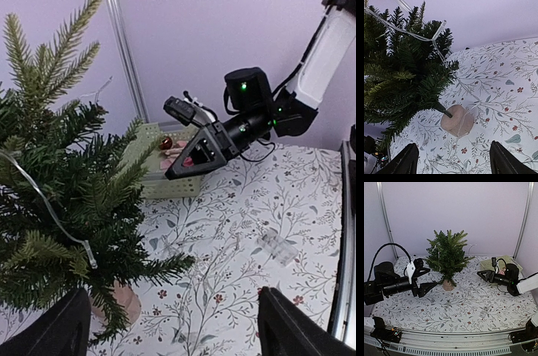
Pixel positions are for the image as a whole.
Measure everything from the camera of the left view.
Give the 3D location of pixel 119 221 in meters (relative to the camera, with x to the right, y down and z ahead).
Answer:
(-0.058, 0.044, 0.244)

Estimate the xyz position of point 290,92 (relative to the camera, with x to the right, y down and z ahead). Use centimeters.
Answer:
(18.8, -14.1, 37.5)

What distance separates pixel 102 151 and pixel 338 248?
1.431 ft

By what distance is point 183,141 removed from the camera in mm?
793

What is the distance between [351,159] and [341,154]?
75 mm

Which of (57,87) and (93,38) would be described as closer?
(57,87)

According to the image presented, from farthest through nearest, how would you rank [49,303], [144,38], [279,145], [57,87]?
[144,38] > [279,145] > [49,303] > [57,87]

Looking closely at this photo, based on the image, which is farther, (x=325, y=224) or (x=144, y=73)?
(x=144, y=73)

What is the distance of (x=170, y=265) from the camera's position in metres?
0.257

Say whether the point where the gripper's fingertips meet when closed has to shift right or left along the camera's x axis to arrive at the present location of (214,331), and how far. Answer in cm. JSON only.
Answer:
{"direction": "right", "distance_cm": 5.8}

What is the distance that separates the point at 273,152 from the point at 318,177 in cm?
16.0

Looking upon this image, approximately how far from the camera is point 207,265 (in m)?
0.438

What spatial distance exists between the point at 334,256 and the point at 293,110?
271 mm

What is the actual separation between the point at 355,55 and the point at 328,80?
33.1 centimetres

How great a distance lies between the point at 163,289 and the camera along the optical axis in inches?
16.26

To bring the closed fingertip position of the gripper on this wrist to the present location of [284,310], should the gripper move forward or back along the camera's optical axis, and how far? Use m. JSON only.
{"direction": "back", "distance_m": 0.022}

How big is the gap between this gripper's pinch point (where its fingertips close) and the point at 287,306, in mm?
45

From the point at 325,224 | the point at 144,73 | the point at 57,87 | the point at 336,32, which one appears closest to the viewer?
the point at 57,87

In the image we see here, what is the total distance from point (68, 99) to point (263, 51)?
593mm

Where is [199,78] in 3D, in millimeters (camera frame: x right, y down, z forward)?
(71, -330, 793)

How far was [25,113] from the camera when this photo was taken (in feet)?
0.598

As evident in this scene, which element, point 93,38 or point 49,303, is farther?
point 93,38

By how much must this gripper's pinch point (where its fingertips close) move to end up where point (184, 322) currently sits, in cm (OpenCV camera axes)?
(1.2, 17.7, 26.2)

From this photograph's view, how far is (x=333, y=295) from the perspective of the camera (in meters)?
0.330

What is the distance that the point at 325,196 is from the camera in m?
0.509

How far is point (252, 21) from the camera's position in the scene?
0.599m

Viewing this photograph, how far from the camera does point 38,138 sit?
18.9 centimetres
